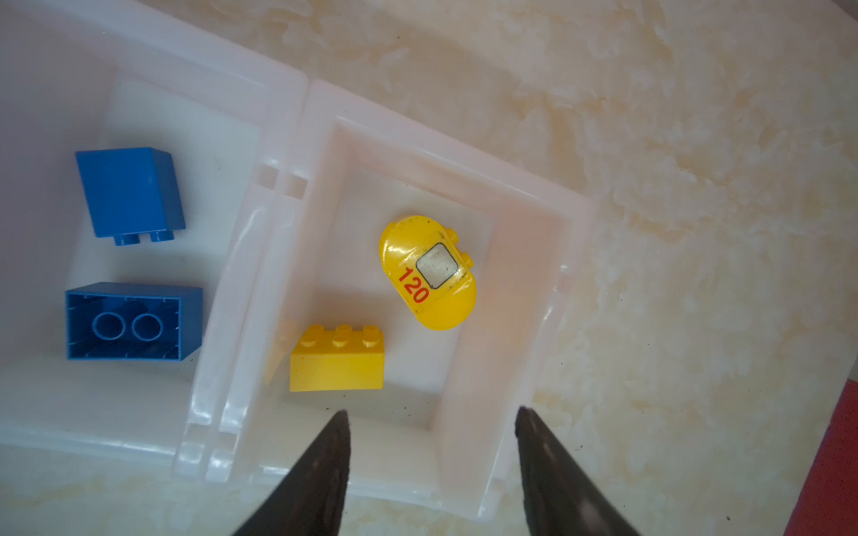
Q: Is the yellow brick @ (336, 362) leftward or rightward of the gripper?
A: Left.
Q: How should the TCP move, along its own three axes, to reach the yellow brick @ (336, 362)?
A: Left by 4.9 cm, then down by 2.9 cm, then forward by 5.5 cm.
